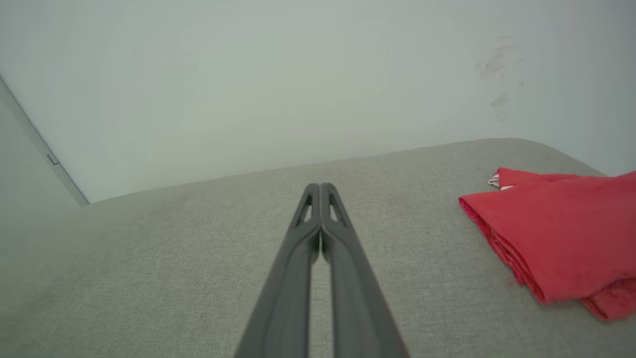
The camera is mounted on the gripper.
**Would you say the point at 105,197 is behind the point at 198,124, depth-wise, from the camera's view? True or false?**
true

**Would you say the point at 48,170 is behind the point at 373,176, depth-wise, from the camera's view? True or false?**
true

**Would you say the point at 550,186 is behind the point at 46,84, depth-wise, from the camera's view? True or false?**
false

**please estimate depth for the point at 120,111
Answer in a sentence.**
The camera is separated from the point at 120,111 by 28.9 in.

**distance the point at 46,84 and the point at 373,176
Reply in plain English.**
Straight-line distance, the point at 46,84 to the point at 373,176: 40.7 in.

